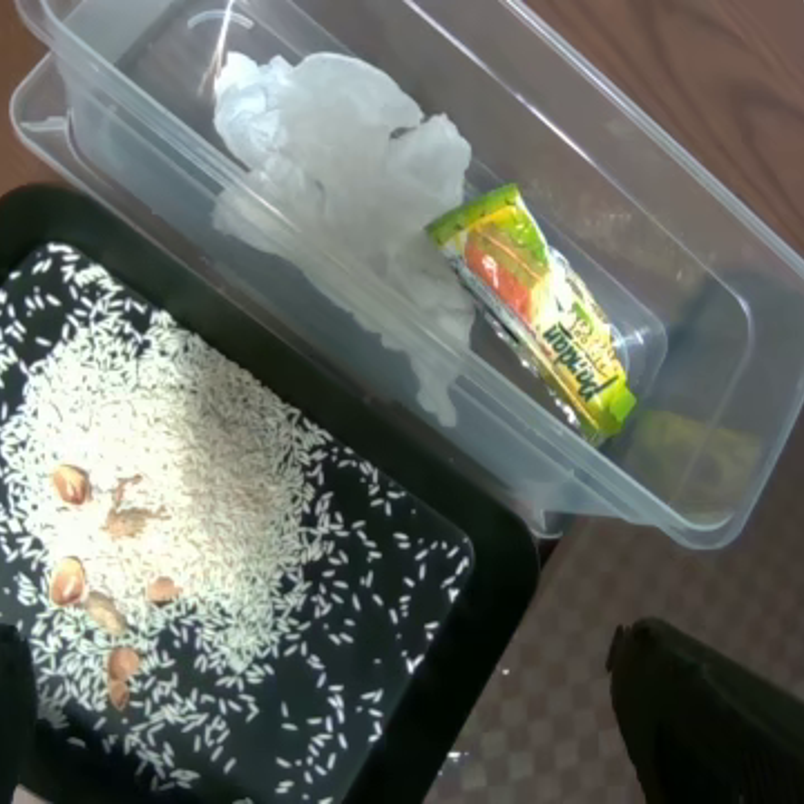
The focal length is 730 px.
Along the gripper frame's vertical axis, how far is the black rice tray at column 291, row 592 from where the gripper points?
14.5 centimeters down
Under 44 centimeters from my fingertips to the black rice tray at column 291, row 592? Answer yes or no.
yes
